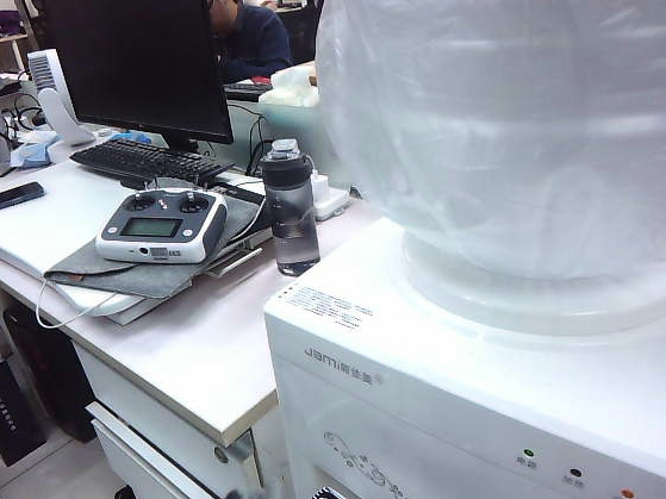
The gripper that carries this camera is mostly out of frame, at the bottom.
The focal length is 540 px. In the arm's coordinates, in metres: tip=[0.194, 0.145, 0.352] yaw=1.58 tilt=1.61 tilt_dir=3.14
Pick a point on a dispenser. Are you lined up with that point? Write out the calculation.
Dispenser: pixel (440, 359)
Going straight down, the gripper lands: below the picture
Offset right in the picture ≈ 0.076 m
Offset up in the picture ≈ 0.203 m
Picture right, in the arm's axes = (cos(yaw), sin(yaw)) = (cos(1.58), sin(1.58)) = (-0.009, 1.000)
Picture up, in the arm's axes = (-sin(yaw), cos(yaw)) = (-1.000, -0.009)
Move = offset right · picture right + offset up · picture up = 0.076 · (-0.009, 1.000) + 0.203 · (-1.000, -0.009) = (-0.204, 0.074) m
New position = tip + move = (0.194, 0.145) + (-0.204, 0.074) = (-0.010, 0.219) m
Distance to move = √((-0.204)² + 0.074²) = 0.217 m
Lined up (within 0.02 m)? 0.217 ≥ 0.02, so no
